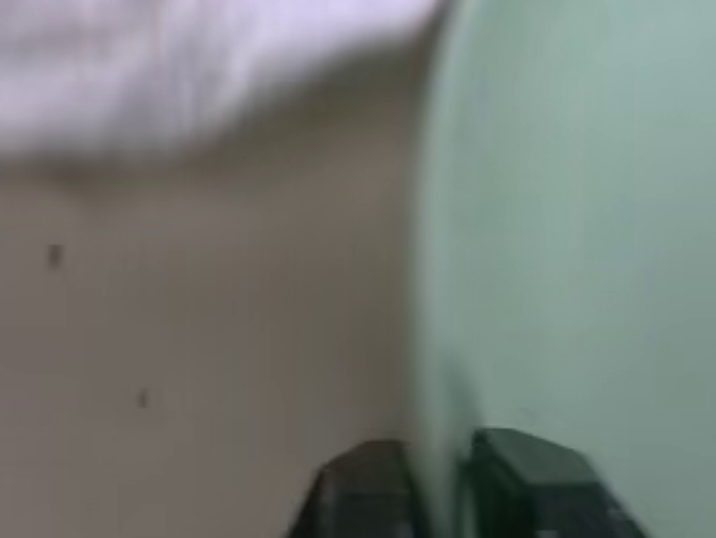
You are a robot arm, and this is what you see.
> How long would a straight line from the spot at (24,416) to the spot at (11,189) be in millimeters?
The distance is about 29 mm.
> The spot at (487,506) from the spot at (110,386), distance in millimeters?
Around 50 mm, point to point.
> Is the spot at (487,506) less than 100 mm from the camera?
yes
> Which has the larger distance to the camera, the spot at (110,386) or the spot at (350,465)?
The spot at (110,386) is farther.
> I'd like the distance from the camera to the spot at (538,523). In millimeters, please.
Approximately 77 mm.
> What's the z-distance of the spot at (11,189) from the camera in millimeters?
The camera is 122 mm from the spot at (11,189).
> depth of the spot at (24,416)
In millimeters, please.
It's about 110 mm away.
